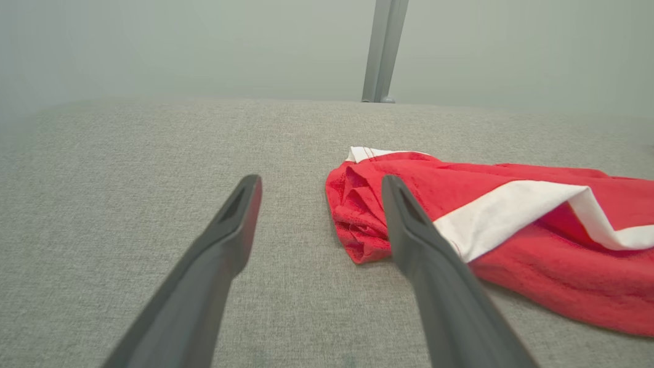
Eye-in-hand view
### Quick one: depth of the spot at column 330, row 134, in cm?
32 cm

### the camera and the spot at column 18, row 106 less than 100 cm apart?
yes

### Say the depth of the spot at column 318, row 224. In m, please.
0.22 m

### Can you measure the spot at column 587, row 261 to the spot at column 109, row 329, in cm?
27 cm

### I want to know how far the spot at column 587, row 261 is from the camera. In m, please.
0.18 m

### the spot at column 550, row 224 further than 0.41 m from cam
no

